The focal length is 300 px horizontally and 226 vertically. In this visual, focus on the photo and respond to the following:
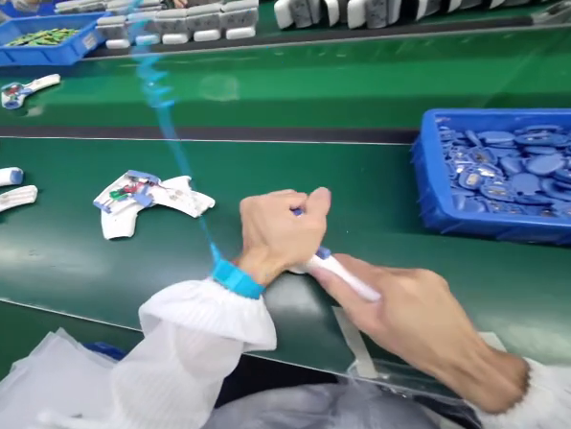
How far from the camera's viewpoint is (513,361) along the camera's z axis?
0.891ft

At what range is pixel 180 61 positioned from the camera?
67.3 cm

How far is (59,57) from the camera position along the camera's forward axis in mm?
531

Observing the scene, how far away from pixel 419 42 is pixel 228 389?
91.9cm

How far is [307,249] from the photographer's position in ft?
0.951

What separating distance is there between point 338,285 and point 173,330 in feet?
0.493

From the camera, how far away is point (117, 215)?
358 millimetres

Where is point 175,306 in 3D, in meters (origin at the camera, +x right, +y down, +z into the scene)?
(-0.093, 0.104, 0.252)

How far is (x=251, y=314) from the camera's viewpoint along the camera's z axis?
0.260 meters

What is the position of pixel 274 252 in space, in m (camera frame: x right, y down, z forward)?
(-0.012, 0.044, 0.281)

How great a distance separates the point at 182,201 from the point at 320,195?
17.4cm

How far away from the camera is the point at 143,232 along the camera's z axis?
0.376 m

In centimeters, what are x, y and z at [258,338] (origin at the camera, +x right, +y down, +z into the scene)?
(-2.5, 13.0, 26.0)

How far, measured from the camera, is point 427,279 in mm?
277

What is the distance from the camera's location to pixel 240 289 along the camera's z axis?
0.267m
